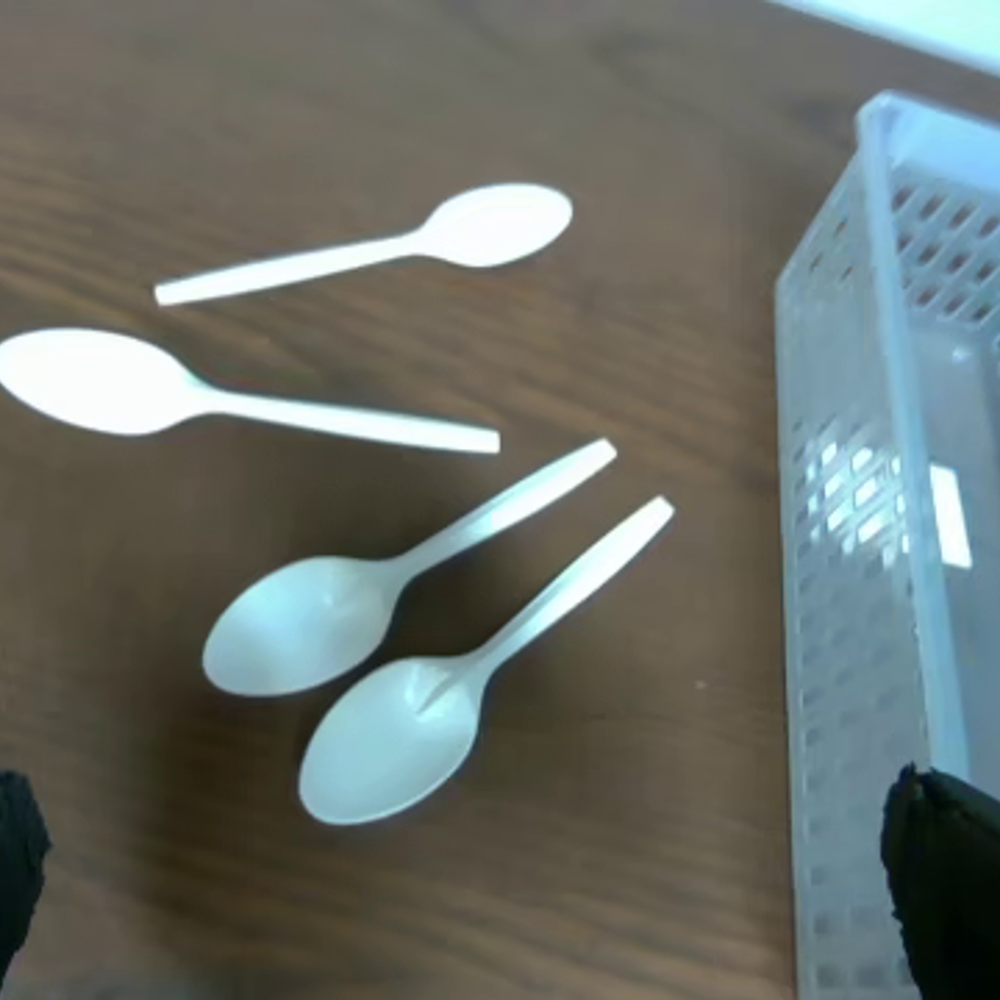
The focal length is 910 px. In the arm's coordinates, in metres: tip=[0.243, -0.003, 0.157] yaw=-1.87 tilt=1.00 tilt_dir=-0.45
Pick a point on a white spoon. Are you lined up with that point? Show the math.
White spoon: at (301, 626)
Going straight down, the gripper lands at: (301, 937)
Error right in the image ≈ -0.008 m
Error up in the image ≈ 0.084 m
Image right, in the arm's axes = (cos(yaw), sin(yaw)) = (cos(-1.87), sin(-1.87)) = (-0.295, -0.956)
Image up, in the arm's axes = (-sin(yaw), cos(yaw)) = (0.956, -0.295)
Move = error right × image right + error up × image up = -0.008 × (-0.295, -0.956) + 0.084 × (0.956, -0.295) = (0.083, -0.017) m
Goal = tip + move = (0.243, -0.003) + (0.083, -0.017) = (0.326, -0.020) m
Length of the move = √(0.083² + (-0.017)²) = 0.085 m
Lined up (within 0.02 m)? 0.085 ≥ 0.02, so no
